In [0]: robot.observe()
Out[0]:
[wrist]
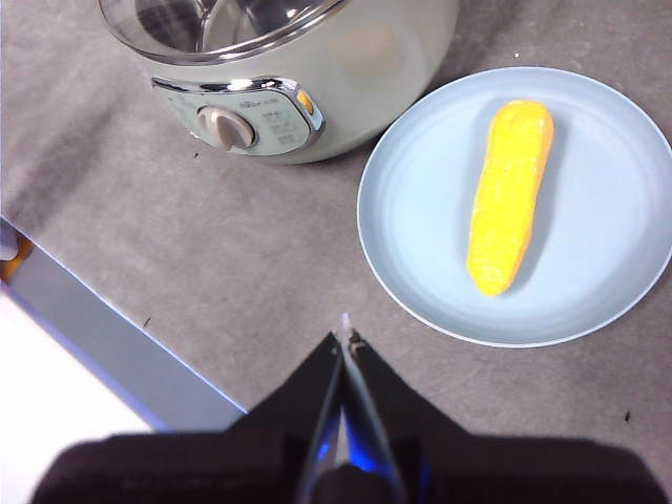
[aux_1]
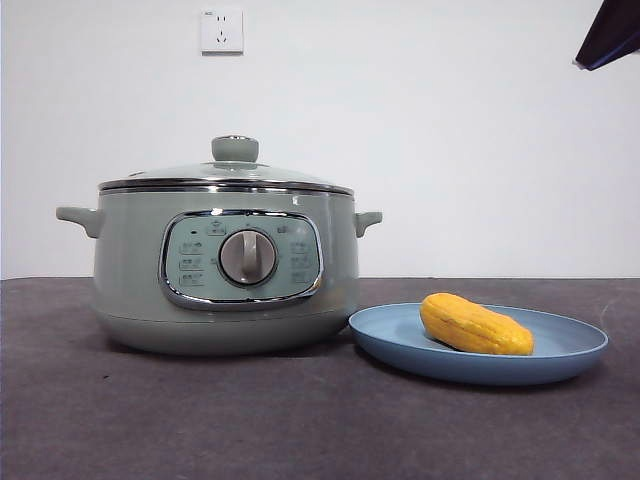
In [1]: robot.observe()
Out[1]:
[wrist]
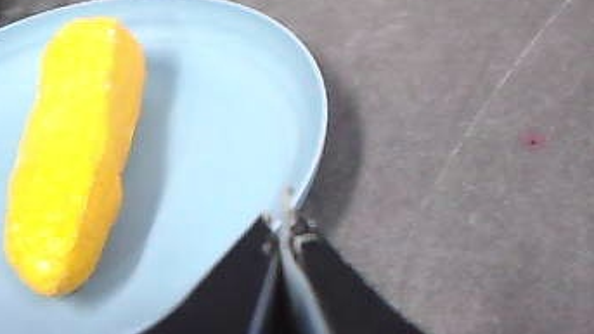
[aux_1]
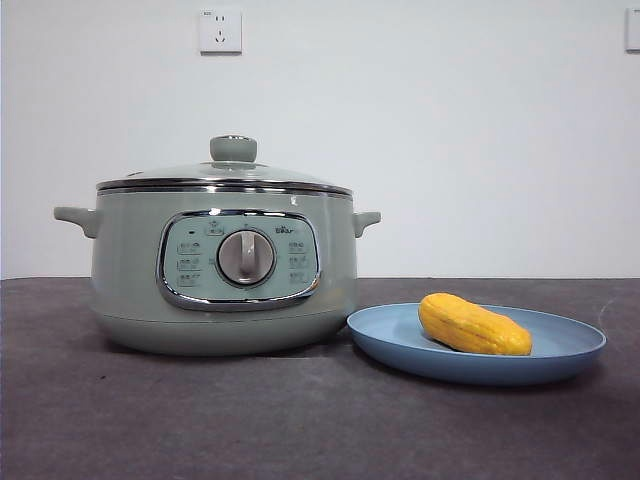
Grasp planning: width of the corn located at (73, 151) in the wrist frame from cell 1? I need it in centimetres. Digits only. 4.0
